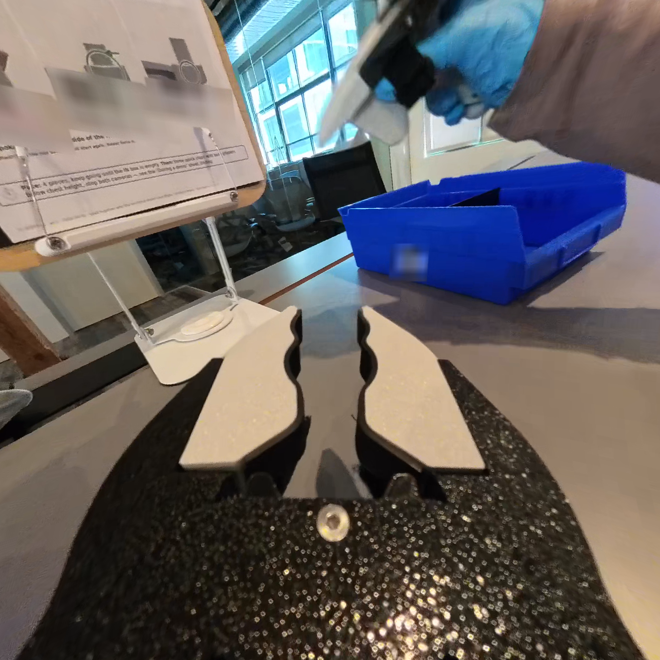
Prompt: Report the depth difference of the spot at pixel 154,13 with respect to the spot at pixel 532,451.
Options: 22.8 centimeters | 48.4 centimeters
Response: 22.8 centimeters

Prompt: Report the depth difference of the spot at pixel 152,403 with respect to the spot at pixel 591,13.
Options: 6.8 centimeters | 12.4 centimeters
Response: 12.4 centimeters

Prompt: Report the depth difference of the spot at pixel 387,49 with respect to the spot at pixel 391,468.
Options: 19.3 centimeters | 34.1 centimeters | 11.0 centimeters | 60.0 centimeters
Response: 11.0 centimeters

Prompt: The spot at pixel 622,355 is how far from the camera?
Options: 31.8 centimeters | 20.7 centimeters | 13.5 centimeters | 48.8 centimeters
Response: 20.7 centimeters

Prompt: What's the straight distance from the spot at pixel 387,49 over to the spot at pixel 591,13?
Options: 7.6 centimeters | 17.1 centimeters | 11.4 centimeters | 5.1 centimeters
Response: 11.4 centimeters

